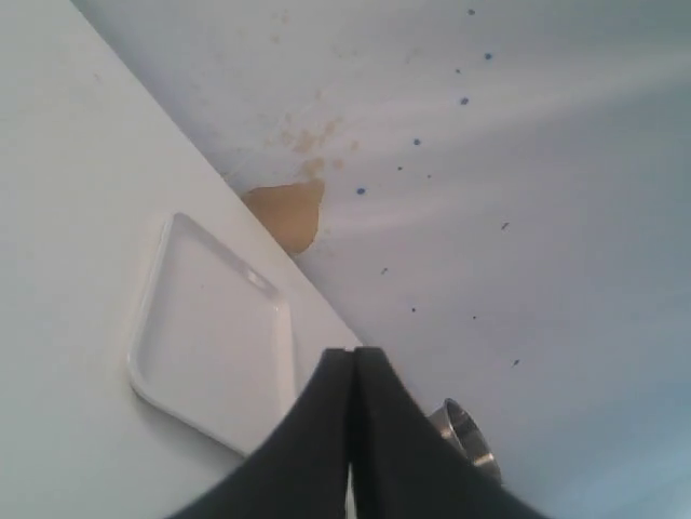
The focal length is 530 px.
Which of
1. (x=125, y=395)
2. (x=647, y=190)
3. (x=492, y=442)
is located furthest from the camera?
(x=492, y=442)

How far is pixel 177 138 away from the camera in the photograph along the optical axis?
2.293ft

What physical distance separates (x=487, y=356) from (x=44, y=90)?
0.664 metres

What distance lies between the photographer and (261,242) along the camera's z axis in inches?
28.56

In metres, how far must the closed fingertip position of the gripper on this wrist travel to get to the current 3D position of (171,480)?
0.296

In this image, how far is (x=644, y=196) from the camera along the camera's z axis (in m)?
0.729

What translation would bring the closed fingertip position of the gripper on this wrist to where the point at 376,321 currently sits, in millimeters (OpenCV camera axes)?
(47, 99, 691)

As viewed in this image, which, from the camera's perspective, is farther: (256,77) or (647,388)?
(647,388)

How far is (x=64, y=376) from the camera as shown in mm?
337

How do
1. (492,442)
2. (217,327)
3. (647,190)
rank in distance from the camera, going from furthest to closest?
(492,442), (647,190), (217,327)

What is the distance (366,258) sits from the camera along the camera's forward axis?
2.574 feet

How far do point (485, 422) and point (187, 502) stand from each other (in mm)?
586

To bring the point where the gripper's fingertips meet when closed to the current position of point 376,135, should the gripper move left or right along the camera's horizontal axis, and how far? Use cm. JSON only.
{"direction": "right", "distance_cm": 4.2}

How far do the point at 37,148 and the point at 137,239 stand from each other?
0.358ft

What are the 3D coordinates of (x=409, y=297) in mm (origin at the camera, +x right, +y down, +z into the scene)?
(98, 93, 795)

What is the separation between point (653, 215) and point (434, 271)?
12.00 inches

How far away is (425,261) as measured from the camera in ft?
2.554

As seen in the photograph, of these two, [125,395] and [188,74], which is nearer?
[125,395]

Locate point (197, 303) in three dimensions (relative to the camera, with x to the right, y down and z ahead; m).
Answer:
(-0.140, 0.064, 0.508)

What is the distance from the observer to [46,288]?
1.207ft

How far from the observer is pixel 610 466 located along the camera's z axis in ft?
2.747

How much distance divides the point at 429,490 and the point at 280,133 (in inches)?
27.56

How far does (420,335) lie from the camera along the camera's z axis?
81.0 centimetres

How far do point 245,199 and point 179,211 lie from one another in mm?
216

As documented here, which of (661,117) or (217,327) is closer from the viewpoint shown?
(217,327)

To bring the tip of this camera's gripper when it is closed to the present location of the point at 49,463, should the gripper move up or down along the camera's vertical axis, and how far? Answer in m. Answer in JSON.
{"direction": "down", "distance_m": 0.093}

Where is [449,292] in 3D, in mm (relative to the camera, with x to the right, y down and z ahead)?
(156, 84, 788)
